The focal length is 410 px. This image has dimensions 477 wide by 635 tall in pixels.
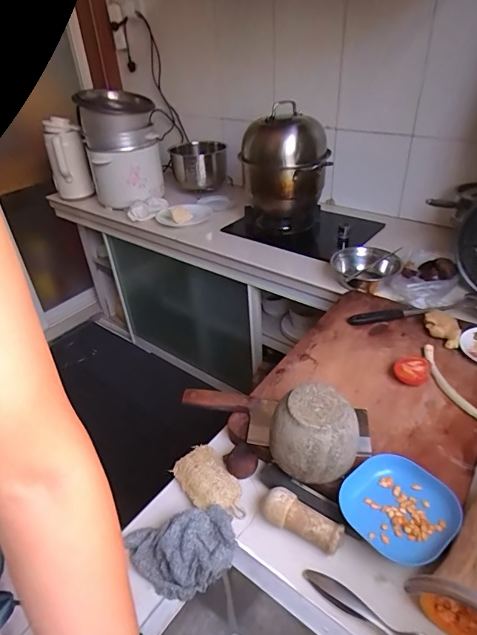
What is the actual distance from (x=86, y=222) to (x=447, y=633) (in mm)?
1784

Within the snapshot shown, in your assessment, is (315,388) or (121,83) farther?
(121,83)

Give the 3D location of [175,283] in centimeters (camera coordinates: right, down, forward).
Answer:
(-24.6, -13.5, 162.0)

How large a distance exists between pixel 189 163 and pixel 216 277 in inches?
21.45

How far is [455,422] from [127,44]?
6.559ft

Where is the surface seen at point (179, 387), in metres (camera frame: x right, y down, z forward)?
(-0.262, 0.311, 1.837)

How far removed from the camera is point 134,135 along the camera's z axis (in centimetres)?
151.9

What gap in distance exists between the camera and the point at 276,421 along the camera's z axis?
1.911 feet

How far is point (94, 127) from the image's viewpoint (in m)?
1.505

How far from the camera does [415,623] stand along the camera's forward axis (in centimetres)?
45.7

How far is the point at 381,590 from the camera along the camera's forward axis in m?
0.489

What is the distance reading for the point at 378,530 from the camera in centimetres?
51.2

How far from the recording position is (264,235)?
1409mm

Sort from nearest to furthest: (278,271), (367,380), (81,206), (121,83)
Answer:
(367,380)
(278,271)
(81,206)
(121,83)

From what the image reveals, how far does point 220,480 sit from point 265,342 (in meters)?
0.927

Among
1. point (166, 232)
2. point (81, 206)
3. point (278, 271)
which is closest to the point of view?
point (278, 271)

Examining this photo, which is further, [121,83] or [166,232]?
[121,83]

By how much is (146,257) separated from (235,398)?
3.566 feet

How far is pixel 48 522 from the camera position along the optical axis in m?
0.297

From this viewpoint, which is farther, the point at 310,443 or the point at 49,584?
the point at 310,443

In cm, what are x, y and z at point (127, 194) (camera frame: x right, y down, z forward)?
(-41.6, -46.1, 154.3)

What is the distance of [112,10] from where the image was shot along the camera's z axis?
178.2 cm

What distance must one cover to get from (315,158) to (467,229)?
19.10 inches
